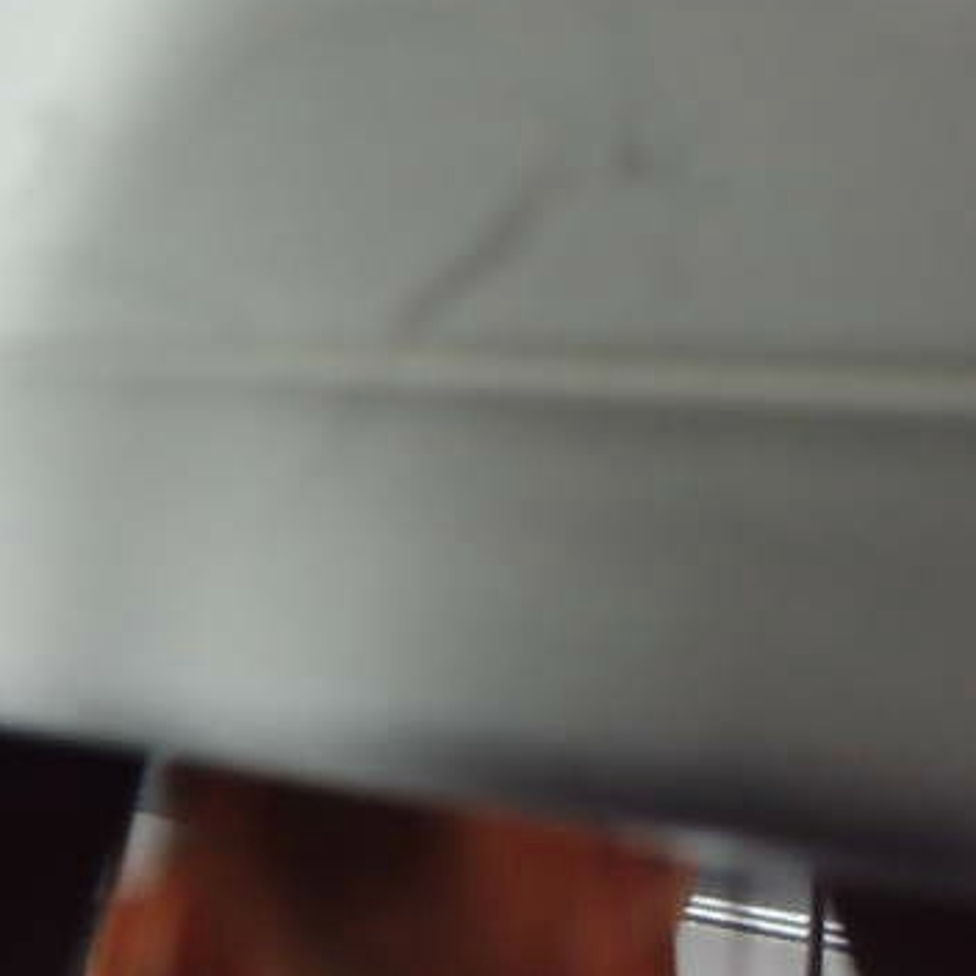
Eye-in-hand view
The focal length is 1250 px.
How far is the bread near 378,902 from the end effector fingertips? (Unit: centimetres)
3.9 centimetres
